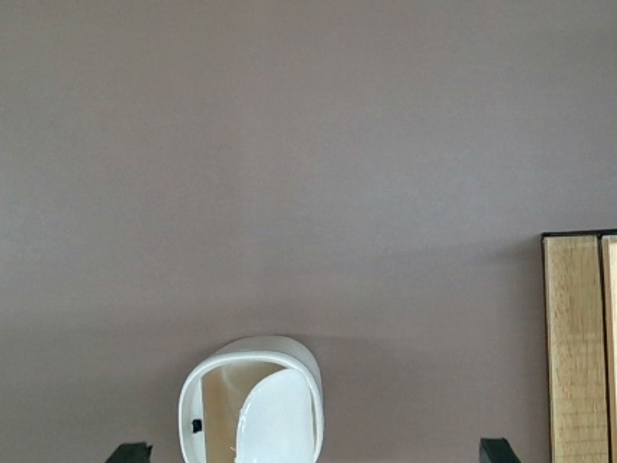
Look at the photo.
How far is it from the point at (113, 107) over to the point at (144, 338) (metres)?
roughly 0.269 metres

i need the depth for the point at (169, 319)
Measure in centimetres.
Depth: 65.4 centimetres.

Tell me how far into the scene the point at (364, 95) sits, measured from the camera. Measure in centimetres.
Roughly 64.1 centimetres.

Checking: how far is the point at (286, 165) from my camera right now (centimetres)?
Close to 64.6 centimetres.

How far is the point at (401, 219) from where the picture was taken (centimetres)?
Its depth is about 63.6 centimetres.

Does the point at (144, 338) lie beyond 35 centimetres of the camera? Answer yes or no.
Yes.

